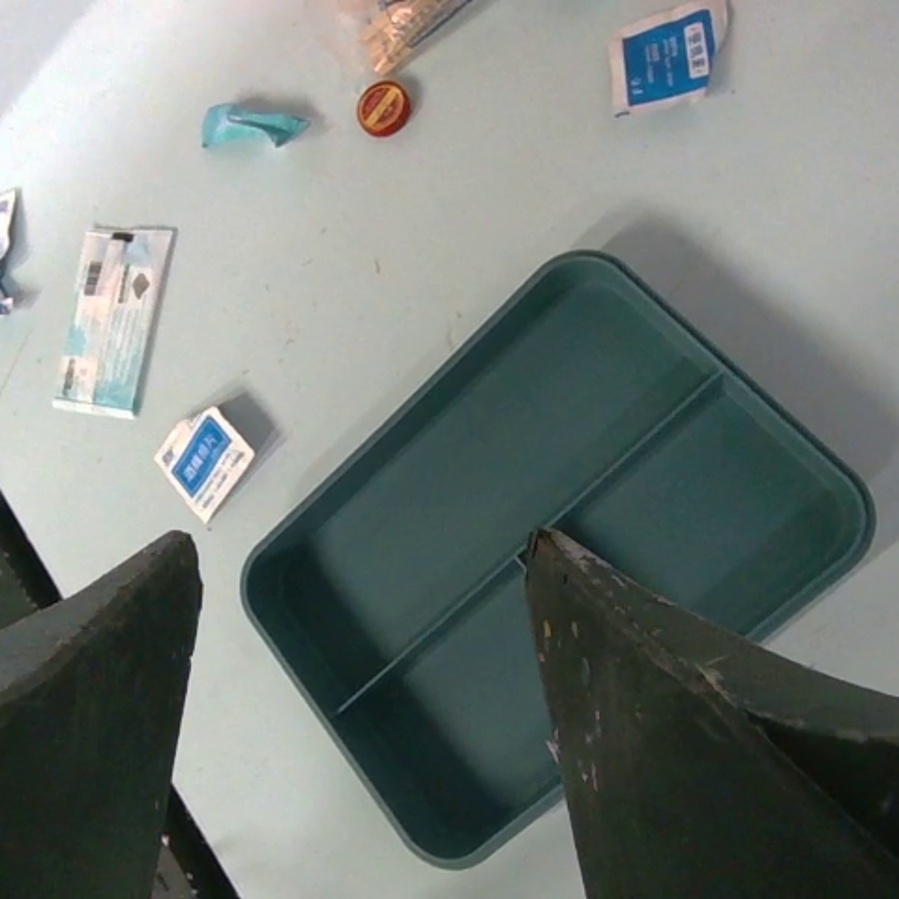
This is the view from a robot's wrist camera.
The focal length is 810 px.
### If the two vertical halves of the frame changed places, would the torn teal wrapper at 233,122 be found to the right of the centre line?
Yes.

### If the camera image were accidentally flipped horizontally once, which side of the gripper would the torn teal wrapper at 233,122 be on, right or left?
Right.

